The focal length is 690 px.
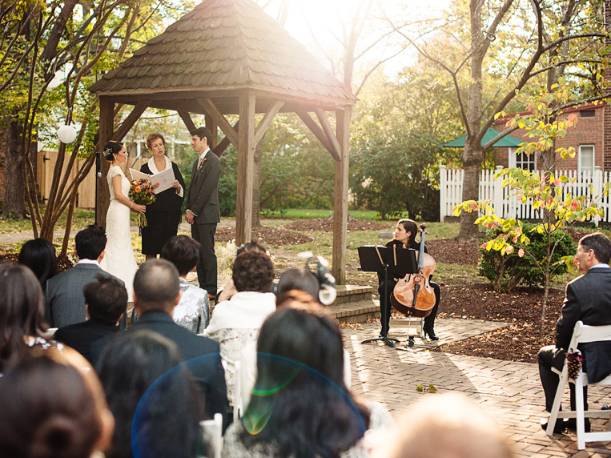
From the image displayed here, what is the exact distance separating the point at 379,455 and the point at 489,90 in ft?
91.2

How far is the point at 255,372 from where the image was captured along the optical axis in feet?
8.35

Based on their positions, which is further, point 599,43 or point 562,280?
point 599,43

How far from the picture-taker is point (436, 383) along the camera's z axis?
6974 mm

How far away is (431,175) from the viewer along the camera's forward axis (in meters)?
27.3

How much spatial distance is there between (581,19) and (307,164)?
15986 millimetres

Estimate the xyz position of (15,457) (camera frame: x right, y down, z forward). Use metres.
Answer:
(-0.68, 0.54, 1.64)

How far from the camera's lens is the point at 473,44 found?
55.2 ft

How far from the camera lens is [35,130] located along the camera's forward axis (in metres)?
17.1

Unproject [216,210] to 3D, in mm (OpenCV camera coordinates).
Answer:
(-1182, -250, 9244)

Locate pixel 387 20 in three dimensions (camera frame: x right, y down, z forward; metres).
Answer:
(1.98, -4.99, 16.64)

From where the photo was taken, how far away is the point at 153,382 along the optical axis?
2.86 metres

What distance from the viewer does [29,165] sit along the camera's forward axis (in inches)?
462

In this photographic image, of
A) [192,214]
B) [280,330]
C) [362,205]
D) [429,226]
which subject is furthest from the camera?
[362,205]

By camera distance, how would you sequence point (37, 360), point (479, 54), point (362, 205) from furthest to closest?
point (362, 205), point (479, 54), point (37, 360)

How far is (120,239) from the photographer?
928cm

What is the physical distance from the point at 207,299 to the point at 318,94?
5.51 meters

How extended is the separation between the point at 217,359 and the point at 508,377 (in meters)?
4.62

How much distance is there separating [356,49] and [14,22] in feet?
38.8

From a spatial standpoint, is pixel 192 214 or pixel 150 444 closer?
pixel 150 444

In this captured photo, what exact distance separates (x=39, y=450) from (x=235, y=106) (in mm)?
10548

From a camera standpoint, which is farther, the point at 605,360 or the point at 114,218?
the point at 114,218

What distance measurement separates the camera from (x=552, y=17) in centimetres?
1888
